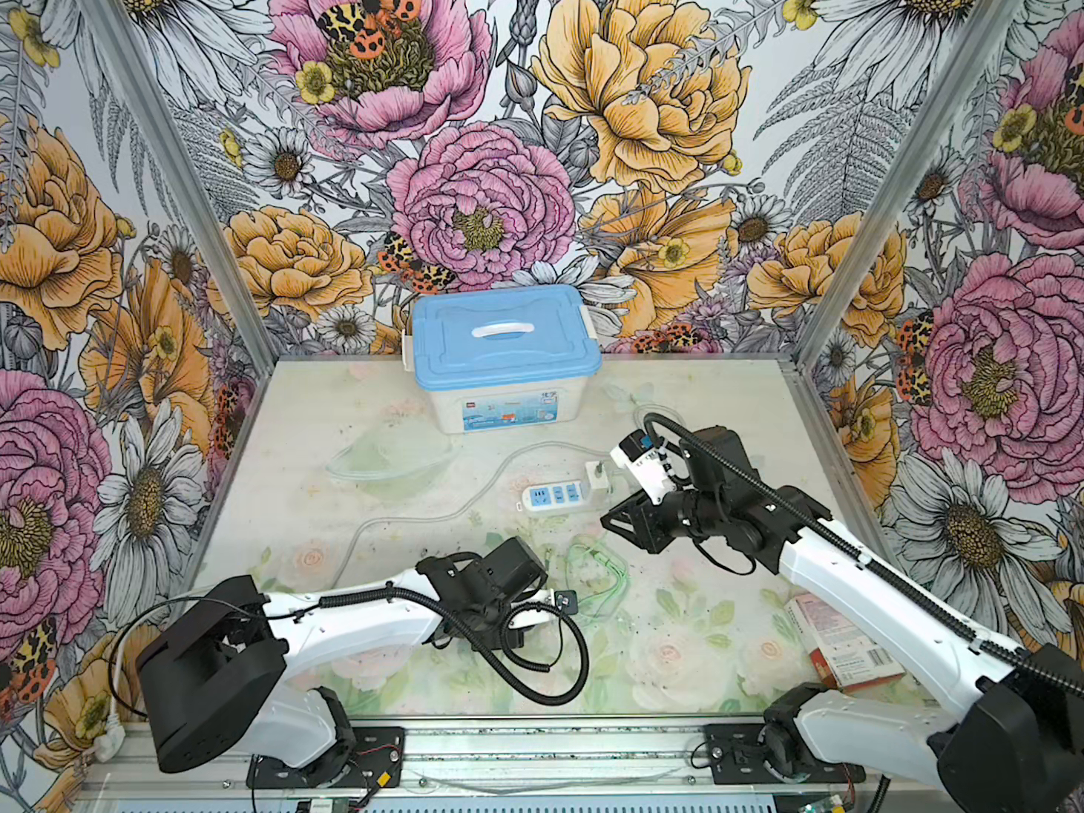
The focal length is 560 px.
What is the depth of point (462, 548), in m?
0.953
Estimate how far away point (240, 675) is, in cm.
42.3
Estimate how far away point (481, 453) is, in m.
1.084
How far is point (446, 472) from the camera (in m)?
1.053
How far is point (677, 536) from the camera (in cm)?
69.3
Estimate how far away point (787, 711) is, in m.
0.658
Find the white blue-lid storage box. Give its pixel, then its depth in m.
(487, 358), 0.999 m
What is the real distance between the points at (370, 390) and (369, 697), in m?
0.614
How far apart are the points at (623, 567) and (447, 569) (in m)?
0.412
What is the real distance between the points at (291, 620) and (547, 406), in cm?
66.2
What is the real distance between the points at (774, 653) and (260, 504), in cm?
88.3
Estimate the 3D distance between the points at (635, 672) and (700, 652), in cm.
10.6
